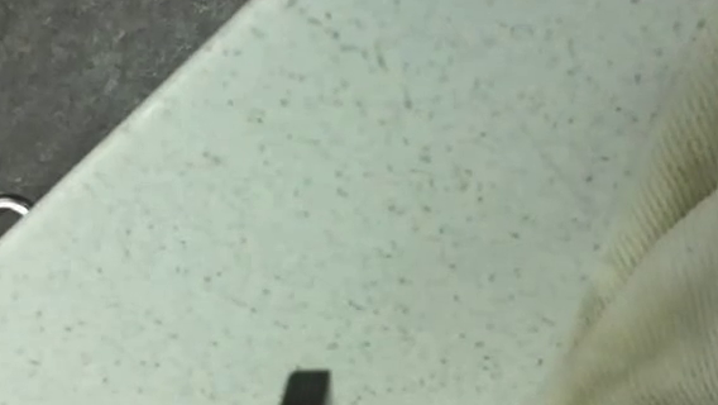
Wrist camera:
Comparing the spot at 30,306 and the spot at 317,66, the smaller distance from the camera belongs to the spot at 317,66.
The distance from the camera to the spot at 516,29 is twenty-three centimetres.
In the real scene, the spot at 483,48 and the spot at 30,306 are separated by sixteen centimetres, point to point.
The spot at 402,336 is at a depth of twenty-seven centimetres.
The spot at 483,48 has a depth from the camera of twenty-three centimetres.
